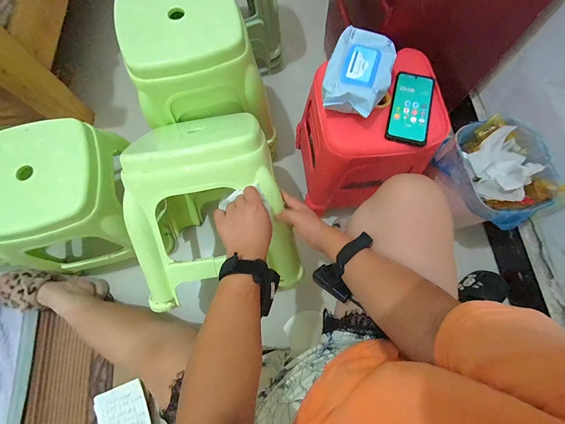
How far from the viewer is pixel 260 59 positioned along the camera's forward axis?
947 mm

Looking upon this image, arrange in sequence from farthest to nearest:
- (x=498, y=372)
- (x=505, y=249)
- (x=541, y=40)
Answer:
(x=505, y=249)
(x=541, y=40)
(x=498, y=372)

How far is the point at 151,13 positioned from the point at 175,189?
40.6cm

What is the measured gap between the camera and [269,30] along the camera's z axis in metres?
0.89

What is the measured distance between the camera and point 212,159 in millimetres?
422

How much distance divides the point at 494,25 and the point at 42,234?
1.15 meters

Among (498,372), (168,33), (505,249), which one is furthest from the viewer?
(505,249)

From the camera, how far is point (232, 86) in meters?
0.60

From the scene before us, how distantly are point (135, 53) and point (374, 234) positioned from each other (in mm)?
578

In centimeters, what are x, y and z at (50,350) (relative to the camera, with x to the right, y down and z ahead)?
(-65.7, 39.3, 73.5)

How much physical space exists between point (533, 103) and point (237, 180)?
2.463ft

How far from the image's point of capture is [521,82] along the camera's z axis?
68.1 cm

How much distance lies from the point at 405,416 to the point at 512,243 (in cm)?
74.9

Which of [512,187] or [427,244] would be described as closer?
[427,244]

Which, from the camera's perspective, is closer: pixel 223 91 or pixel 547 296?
pixel 223 91

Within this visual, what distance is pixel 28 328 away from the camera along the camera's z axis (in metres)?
0.73

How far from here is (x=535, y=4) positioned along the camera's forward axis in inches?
21.93

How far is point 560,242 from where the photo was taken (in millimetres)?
647

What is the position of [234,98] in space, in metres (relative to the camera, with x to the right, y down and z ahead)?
(-0.115, -0.273, 0.623)

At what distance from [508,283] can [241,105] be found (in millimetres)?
908

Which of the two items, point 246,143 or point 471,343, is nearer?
point 471,343

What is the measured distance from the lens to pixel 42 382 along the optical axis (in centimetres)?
70.9

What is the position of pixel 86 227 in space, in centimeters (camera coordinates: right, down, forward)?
(-43.2, 3.5, 57.2)
